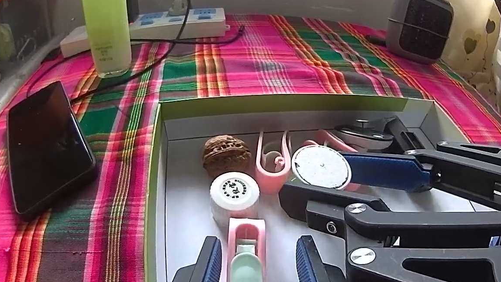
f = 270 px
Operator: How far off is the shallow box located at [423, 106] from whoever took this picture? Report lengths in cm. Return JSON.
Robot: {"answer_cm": 21.3}
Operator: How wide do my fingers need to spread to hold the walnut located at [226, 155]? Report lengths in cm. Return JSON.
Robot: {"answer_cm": 2.9}
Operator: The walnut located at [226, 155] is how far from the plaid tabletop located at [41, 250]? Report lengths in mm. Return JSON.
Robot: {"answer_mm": 137}
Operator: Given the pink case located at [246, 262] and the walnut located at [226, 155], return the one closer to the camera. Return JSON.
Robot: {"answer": "pink case"}
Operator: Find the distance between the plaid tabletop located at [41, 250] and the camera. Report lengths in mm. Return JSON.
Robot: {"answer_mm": 124}
